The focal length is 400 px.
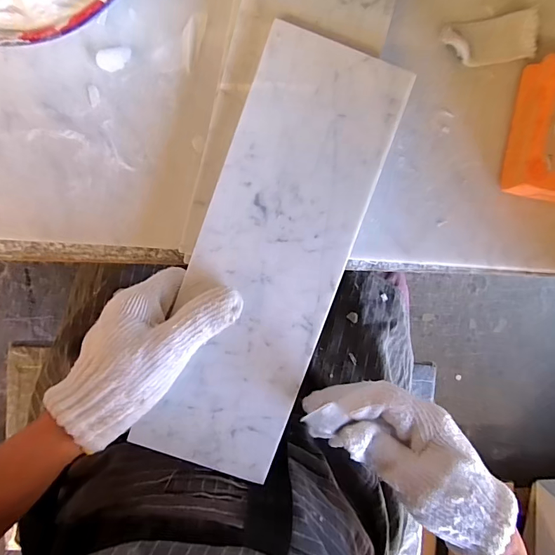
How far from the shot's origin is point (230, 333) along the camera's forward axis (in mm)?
276

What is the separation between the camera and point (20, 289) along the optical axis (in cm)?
106.6

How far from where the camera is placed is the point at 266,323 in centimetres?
27.6

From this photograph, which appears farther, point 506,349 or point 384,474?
point 506,349

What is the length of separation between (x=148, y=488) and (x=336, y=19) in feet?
1.146

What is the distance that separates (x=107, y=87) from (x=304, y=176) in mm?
159

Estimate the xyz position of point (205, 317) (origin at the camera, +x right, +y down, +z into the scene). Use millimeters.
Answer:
(-46, 25, 252)

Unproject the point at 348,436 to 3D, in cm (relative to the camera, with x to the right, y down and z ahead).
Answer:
(4.6, 10.4, 26.4)

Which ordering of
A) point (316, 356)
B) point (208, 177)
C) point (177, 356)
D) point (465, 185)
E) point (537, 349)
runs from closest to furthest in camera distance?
point (177, 356) < point (208, 177) < point (465, 185) < point (316, 356) < point (537, 349)

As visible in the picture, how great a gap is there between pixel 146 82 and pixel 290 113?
0.364 ft

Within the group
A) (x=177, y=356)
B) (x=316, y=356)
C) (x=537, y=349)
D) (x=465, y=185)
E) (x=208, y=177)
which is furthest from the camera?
(x=537, y=349)

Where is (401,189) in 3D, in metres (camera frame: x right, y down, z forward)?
(0.095, -0.068, 0.305)

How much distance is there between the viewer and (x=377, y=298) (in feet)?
1.349

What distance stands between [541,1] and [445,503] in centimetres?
36.5

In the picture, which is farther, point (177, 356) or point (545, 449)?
point (545, 449)

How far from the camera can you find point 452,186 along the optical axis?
1.014ft

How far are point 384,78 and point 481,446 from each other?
1.170 meters

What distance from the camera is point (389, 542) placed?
34.2cm

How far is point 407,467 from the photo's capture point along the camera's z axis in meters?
0.263

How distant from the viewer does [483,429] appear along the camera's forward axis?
1131mm

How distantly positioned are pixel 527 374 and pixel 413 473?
1.037 m

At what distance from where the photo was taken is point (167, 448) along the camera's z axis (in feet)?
0.919

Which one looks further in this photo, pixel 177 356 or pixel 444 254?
pixel 444 254
